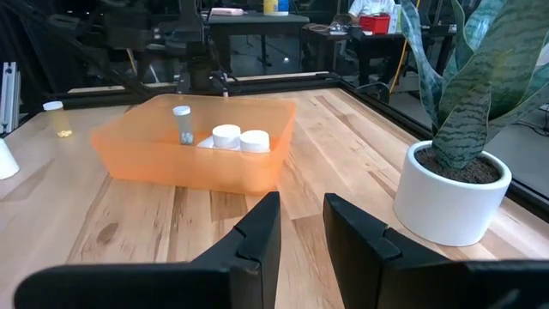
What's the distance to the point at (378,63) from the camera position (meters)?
3.234 m

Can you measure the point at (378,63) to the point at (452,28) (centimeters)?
77.1 cm

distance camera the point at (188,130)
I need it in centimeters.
46.5 cm

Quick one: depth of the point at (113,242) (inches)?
11.2 in

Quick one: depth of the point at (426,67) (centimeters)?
28.0 cm

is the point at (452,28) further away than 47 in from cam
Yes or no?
yes

